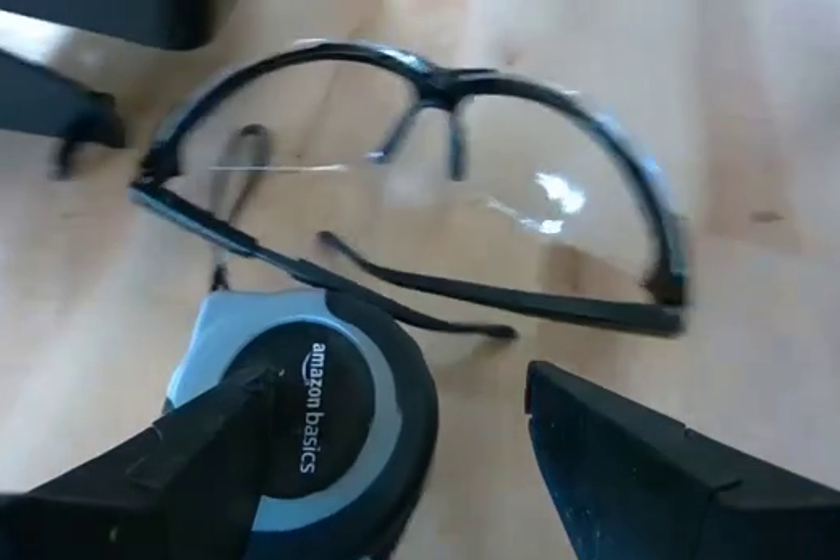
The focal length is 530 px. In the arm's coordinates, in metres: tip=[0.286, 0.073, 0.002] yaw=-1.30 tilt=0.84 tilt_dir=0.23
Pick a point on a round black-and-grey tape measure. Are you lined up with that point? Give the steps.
Round black-and-grey tape measure: pixel (311, 437)
Going straight down, the gripper lands at: (409, 387)
Offset right in the image ≈ -0.018 m
Offset up in the image ≈ -0.014 m
Image right, in the arm's axes = (cos(yaw), sin(yaw)) = (cos(-1.30), sin(-1.30)) = (0.267, -0.964)
Image up, in the arm's axes = (-sin(yaw), cos(yaw)) = (0.964, 0.267)
Move = offset right * image right + offset up * image up = -0.018 * (0.267, -0.964) + (-0.014) * (0.964, 0.267) = (-0.018, 0.014) m
New position = tip + move = (0.286, 0.073) + (-0.018, 0.014) = (0.268, 0.087) m
Length of the move = sqrt((-0.018)^2 + 0.014^2) = 0.023 m
Lined up (within 0.02 m)? 0.023 >= 0.02, so no
